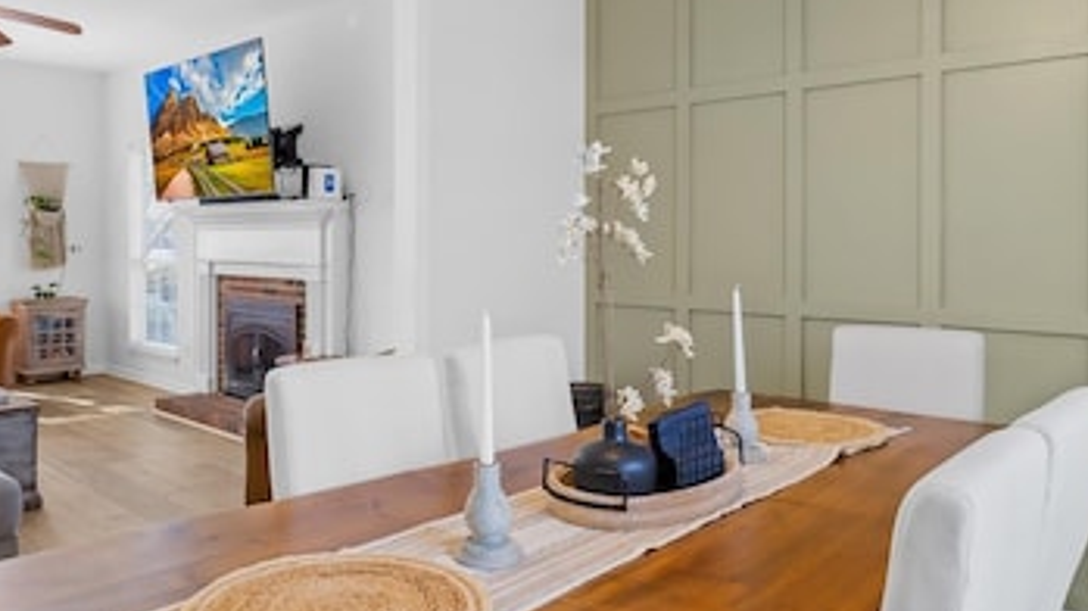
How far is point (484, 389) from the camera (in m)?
1.221
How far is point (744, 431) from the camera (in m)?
1.842
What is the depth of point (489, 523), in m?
1.253
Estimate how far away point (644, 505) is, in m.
1.482
